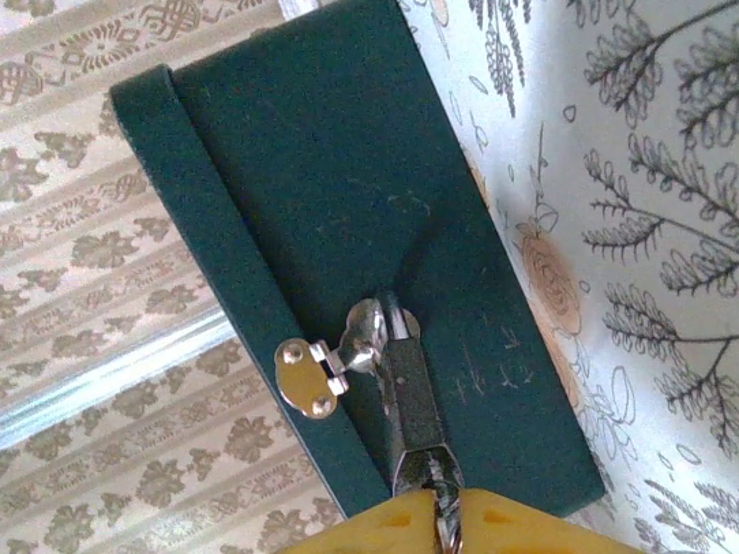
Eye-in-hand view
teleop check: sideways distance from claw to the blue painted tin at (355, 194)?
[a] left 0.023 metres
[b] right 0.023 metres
a
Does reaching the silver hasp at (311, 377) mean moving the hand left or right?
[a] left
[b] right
a
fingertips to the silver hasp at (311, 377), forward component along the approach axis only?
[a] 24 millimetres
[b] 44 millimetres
b
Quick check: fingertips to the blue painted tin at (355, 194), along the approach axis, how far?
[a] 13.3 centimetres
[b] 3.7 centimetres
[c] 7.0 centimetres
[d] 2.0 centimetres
c
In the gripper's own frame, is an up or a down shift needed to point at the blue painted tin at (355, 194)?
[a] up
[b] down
a
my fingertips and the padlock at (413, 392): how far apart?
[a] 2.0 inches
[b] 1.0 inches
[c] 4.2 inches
b
